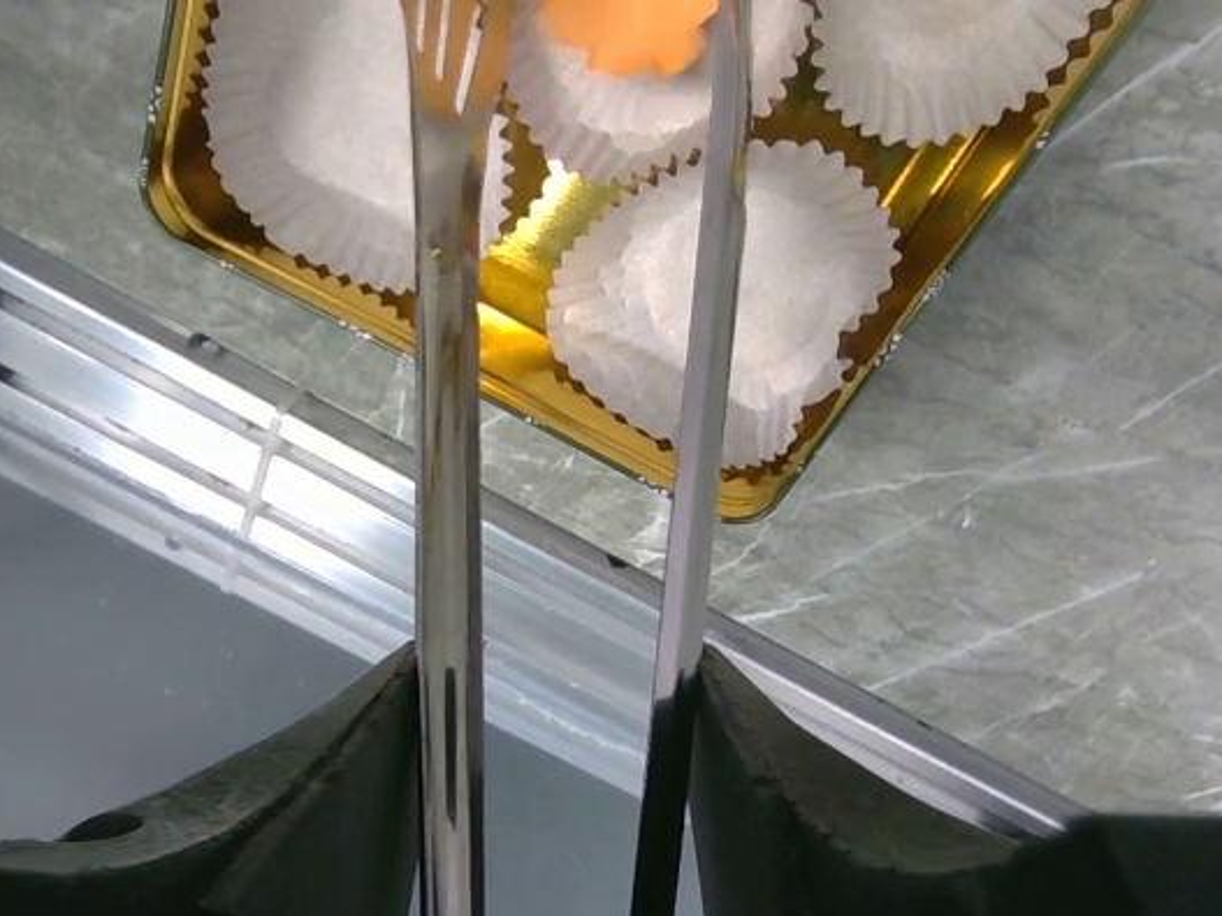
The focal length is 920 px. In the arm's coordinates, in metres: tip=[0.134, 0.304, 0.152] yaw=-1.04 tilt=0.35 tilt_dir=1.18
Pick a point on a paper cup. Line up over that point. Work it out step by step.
Paper cup: pixel (817, 260)
Going straight down, the gripper lands at: (676, 362)
Offset right in the picture ≈ 0.034 m
Offset up in the picture ≈ 0.033 m
Picture right, in the arm's axes = (cos(yaw), sin(yaw)) = (cos(-1.04), sin(-1.04)) = (0.506, -0.862)
Picture up, in the arm's axes = (-sin(yaw), cos(yaw)) = (0.862, 0.506)
Move = offset right × picture right + offset up × picture up = 0.034 × (0.506, -0.862) + 0.033 × (0.862, 0.506) = (0.046, -0.013) m
Goal = tip + move = (0.134, 0.304) + (0.046, -0.013) = (0.180, 0.291) m
Length of the move = √(0.046² + (-0.013)²) = 0.048 m
Lined up before the move (within 0.02 m)? 0.048 ≥ 0.02, so no
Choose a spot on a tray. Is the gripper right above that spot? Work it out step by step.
Tray: pixel (940, 191)
Going straight down, the gripper lands at: (676, 362)
Offset right in the picture ≈ 0.059 m
Offset up in the picture ≈ 0.053 m
Picture right, in the arm's axes = (cos(yaw), sin(yaw)) = (cos(-1.04), sin(-1.04)) = (0.506, -0.862)
Picture up, in the arm's axes = (-sin(yaw), cos(yaw)) = (0.862, 0.506)
Move = offset right × picture right + offset up × picture up = 0.059 × (0.506, -0.862) + 0.053 × (0.862, 0.506) = (0.076, -0.024) m
Goal = tip + move = (0.134, 0.304) + (0.076, -0.024) = (0.210, 0.280) m
Length of the move = √(0.076² + (-0.024)²) = 0.080 m
Lined up (within 0.02 m)? 0.080 ≥ 0.02, so no
